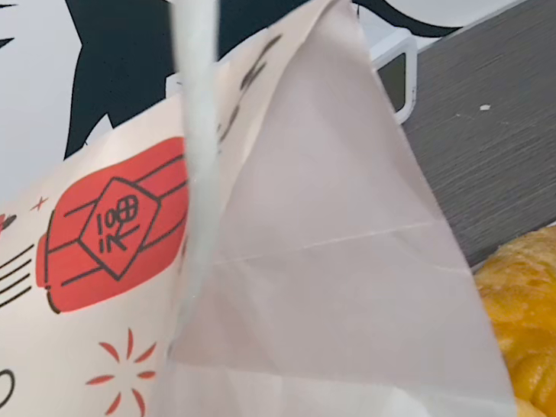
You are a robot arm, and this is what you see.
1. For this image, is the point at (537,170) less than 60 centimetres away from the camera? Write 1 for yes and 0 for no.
1
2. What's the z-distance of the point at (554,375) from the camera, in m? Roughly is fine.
0.27 metres
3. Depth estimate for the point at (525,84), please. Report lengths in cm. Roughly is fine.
51 centimetres
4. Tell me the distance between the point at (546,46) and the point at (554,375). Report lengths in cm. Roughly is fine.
35 centimetres
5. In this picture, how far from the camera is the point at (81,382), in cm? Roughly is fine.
11 centimetres
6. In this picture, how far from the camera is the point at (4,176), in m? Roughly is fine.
0.45 metres
